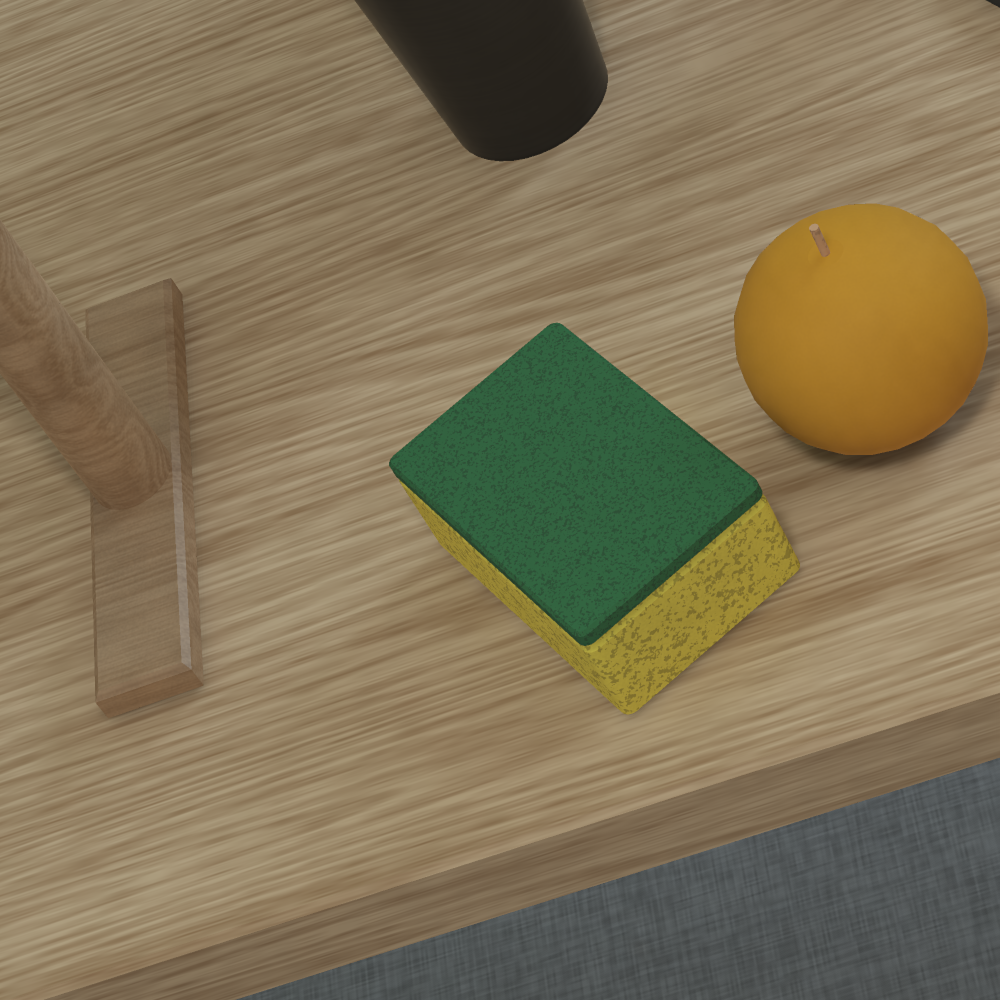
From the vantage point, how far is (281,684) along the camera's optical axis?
916 mm

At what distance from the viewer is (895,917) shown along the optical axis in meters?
1.637

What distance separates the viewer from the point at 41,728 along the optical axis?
37.04 inches

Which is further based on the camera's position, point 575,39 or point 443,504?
point 575,39

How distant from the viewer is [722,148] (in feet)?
3.221

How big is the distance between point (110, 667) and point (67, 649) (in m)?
0.033

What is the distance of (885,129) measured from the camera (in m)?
0.960

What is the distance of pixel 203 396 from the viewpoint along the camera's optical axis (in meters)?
1.002

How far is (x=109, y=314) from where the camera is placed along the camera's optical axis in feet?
3.358

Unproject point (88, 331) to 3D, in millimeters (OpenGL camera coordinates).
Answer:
(-128, 53, -1023)

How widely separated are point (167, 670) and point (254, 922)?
0.088 meters

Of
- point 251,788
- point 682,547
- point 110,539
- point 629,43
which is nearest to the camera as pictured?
point 682,547

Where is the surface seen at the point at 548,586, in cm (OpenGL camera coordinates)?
(1.3, -2.2, -84.7)

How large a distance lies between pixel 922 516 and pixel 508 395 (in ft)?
0.388

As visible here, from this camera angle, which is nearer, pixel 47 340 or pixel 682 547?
pixel 682 547

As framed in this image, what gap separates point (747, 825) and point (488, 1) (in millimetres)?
262

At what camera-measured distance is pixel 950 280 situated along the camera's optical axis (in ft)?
2.783
